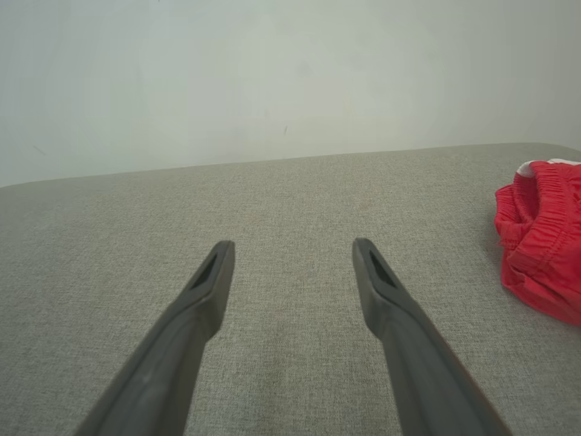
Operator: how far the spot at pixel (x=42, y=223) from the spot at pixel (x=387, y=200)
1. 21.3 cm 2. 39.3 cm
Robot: 2. 39.3 cm
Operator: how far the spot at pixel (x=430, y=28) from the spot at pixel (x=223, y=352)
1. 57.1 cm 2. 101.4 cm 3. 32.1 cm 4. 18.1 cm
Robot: 1. 57.1 cm
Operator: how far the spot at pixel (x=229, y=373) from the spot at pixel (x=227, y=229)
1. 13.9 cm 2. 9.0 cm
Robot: 1. 13.9 cm
